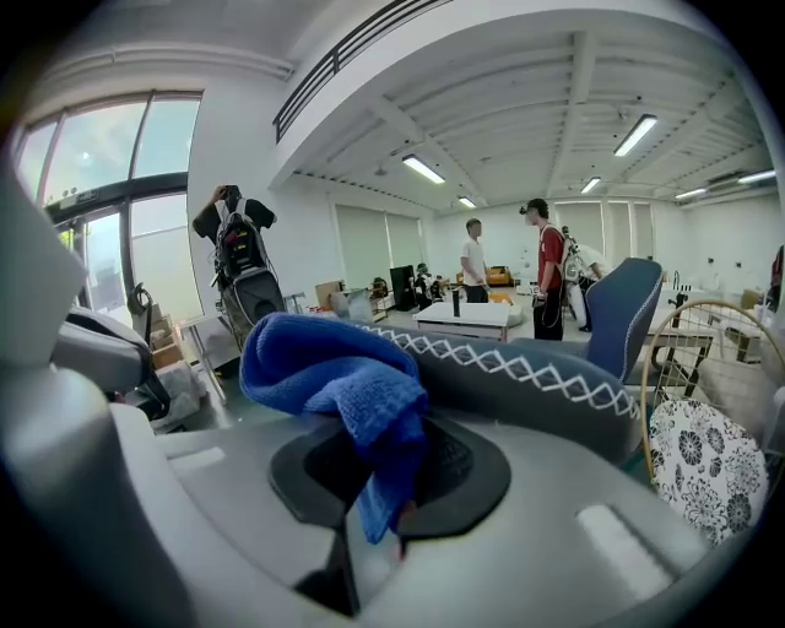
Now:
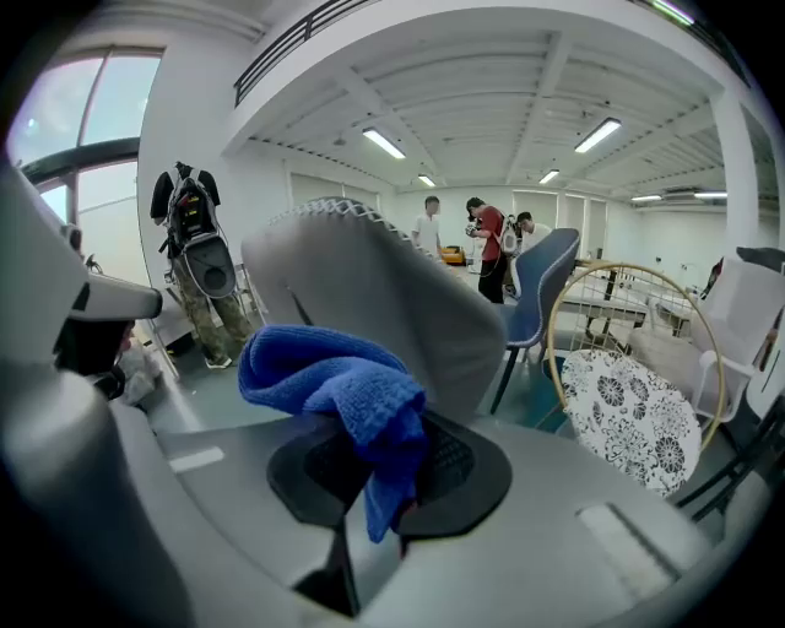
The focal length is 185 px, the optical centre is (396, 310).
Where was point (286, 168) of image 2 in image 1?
[330, 200]
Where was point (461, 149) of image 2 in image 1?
[499, 167]
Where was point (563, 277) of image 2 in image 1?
[648, 322]
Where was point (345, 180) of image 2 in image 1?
[387, 209]
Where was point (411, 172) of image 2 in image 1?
[450, 195]
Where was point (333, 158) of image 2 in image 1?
[374, 188]
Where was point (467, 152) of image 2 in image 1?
[506, 170]
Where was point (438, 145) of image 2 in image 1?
[476, 166]
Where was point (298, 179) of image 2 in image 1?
[343, 210]
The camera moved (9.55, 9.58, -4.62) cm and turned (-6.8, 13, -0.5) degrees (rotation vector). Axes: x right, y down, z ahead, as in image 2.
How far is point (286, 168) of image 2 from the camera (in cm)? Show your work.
Match in image 1: (330, 200)
Lens distortion: too large to triangulate
Depth ~ 253.9 cm
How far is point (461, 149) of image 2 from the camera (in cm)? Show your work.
Match in image 1: (499, 167)
Lens distortion: too large to triangulate
Depth ~ 293.5 cm
